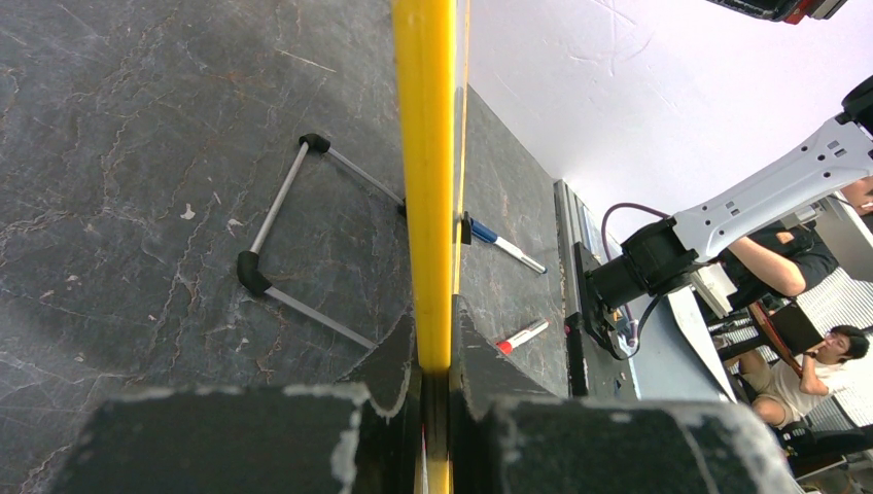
I want to know the distance between the gripper fingertips and the marker at [486, 236]. Measure in cm. Number only.
33.1
